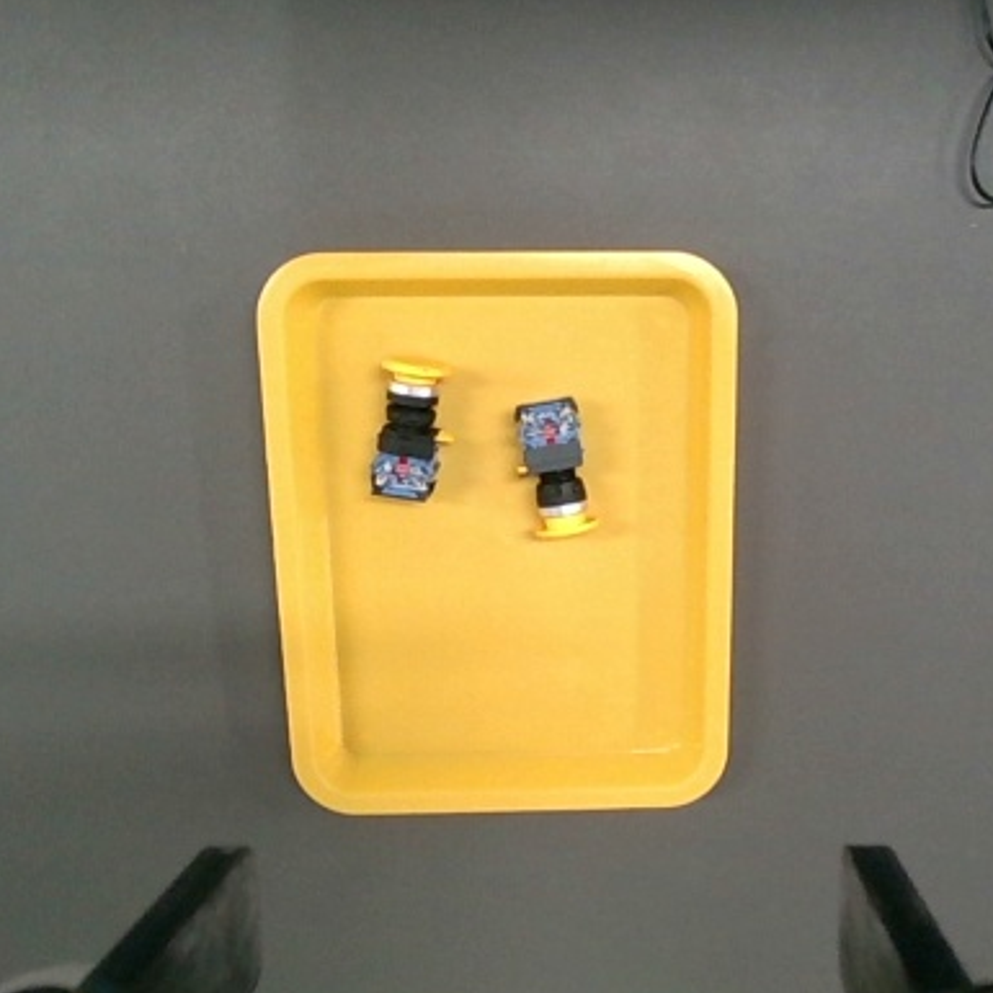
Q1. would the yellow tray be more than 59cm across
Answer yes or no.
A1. no

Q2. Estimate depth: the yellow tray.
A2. 62.6cm

